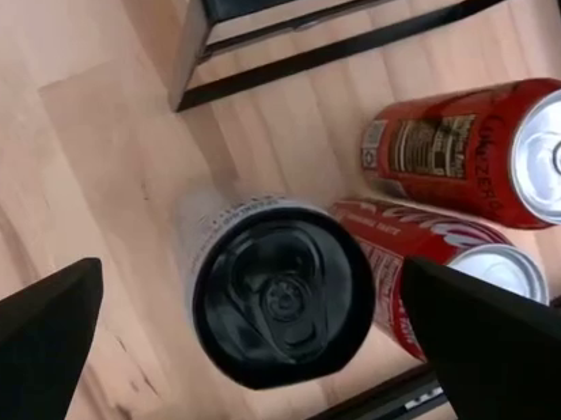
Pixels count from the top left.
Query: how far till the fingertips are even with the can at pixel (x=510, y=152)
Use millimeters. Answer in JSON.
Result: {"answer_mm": 72}
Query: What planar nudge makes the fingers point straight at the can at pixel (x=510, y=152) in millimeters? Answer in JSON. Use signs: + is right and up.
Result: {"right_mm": 104, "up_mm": 11}
